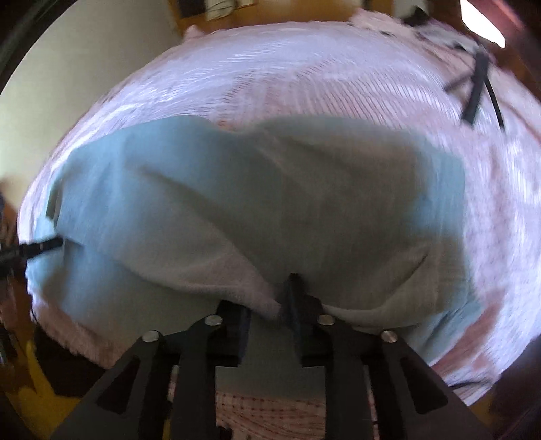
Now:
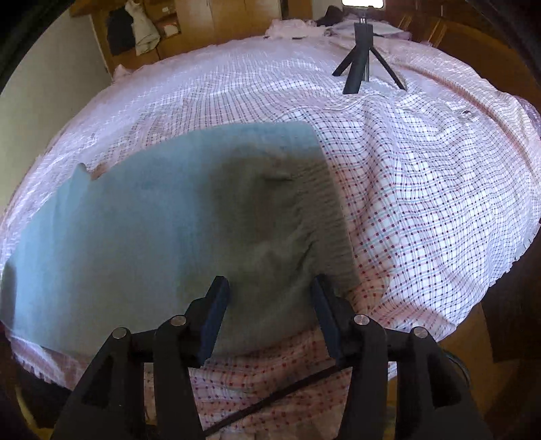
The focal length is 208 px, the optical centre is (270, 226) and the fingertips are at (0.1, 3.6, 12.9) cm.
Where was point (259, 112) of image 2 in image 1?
[398, 119]
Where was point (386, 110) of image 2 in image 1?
[506, 160]
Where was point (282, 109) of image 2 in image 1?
[423, 125]
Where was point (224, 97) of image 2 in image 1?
[347, 85]
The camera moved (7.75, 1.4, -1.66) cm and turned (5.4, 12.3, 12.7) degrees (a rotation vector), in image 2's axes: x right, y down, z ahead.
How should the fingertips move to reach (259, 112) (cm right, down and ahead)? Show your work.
Same point in image 1: (398, 119)
Lens distortion: too large to triangulate
Estimated depth: about 20.2 cm
Right of the camera: about -1.1 cm
Down from the camera: about -12.4 cm
From the fingertips = (right, down, depth) - fingertips = (-1.1, -12.4, 20.2) - (0.1, 3.6, 12.9) = (-1.2, -16.0, 7.3) cm
Between the fingers? no
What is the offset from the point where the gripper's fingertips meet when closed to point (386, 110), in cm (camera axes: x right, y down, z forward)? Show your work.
Same point in image 1: (506, 160)
Lens distortion: too large to triangulate
Estimated depth: about 16.6 cm
Right of the camera: about 12.1 cm
Down from the camera: about -12.0 cm
From the fingertips = (right, down, depth) - fingertips = (12.1, -12.0, 16.6) - (0.1, 3.6, 12.9) = (12.0, -15.6, 3.7) cm
Between the fingers? no
